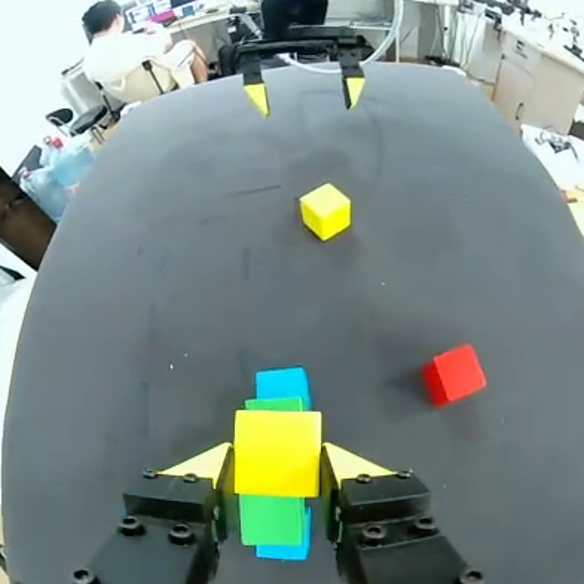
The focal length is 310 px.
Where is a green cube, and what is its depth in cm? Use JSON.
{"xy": [269, 519], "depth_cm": 13.5}
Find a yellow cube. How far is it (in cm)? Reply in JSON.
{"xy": [277, 442], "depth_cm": 10.5}
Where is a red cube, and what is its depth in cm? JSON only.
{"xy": [455, 375], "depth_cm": 17.4}
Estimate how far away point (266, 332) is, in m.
0.240
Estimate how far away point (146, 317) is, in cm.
26.6
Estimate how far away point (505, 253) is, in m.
0.228
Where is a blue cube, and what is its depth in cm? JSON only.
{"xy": [283, 382], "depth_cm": 19.1}
